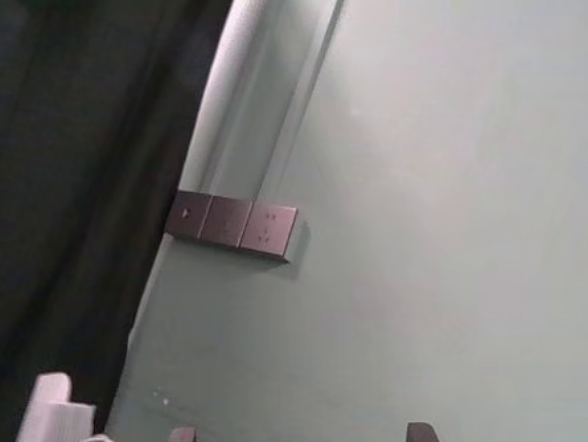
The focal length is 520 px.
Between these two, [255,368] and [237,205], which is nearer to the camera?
[255,368]

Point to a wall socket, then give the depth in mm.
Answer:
(227, 221), 906 mm

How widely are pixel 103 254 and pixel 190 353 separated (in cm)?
23.4

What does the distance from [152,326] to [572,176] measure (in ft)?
2.385

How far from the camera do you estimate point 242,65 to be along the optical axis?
3.487ft

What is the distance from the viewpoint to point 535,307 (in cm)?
71.3

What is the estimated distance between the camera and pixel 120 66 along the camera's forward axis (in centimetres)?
90.0

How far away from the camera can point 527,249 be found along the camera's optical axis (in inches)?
29.27

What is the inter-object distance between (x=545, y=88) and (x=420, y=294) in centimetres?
36.5

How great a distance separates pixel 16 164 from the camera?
2.596 ft

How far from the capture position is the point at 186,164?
3.282 feet

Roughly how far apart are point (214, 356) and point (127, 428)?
20.9 cm

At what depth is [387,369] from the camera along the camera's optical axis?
2.481ft

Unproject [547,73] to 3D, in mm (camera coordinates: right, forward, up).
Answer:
(384, 820, 223)

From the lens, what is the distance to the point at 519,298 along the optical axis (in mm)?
725

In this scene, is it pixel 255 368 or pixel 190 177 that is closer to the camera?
pixel 255 368

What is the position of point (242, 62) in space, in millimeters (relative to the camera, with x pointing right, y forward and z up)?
(-105, 1063, 317)

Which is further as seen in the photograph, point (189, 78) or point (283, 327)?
point (189, 78)
